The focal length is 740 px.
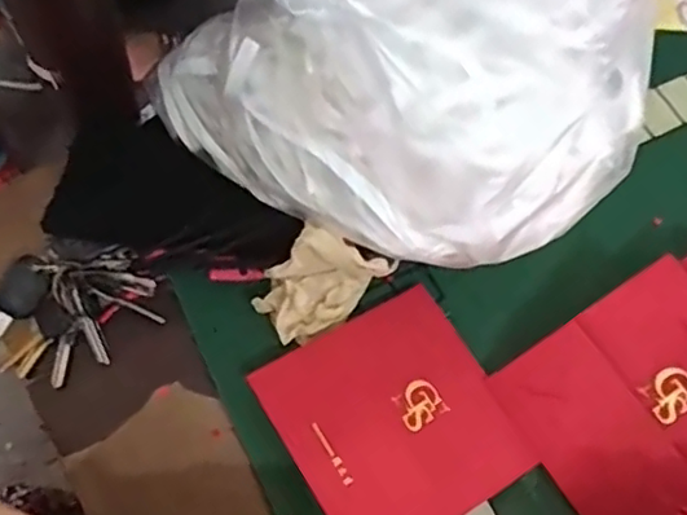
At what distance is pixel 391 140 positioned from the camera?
0.397 meters

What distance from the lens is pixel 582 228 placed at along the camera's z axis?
55.5cm

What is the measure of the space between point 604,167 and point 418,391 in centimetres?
17.9

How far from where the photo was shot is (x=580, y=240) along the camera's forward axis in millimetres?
551

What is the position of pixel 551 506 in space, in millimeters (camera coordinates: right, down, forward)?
(130, 155, 469)

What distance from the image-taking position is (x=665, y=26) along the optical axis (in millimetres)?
635

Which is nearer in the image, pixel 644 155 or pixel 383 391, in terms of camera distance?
pixel 383 391

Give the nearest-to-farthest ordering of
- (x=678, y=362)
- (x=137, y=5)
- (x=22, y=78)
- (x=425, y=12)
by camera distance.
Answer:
(x=425, y=12), (x=678, y=362), (x=137, y=5), (x=22, y=78)

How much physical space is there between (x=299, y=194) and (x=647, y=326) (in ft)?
0.753

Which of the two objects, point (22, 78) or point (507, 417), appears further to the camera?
point (22, 78)

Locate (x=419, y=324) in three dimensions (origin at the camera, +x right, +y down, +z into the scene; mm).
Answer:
(51, 45, 503)

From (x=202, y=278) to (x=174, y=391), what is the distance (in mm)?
77

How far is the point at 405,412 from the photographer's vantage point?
47.5 cm

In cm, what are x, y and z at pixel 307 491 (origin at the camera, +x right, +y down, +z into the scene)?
(-2.3, 14.7, 46.8)

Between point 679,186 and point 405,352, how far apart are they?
0.836 feet

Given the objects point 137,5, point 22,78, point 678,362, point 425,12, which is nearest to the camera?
point 425,12

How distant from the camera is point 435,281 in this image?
0.519m

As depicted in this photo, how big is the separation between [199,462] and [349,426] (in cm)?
9.8

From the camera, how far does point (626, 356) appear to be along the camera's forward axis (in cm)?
46.9

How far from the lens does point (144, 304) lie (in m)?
0.500

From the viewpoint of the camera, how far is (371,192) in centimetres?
40.0

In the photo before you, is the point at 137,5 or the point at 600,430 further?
the point at 137,5

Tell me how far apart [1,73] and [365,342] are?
0.938 meters
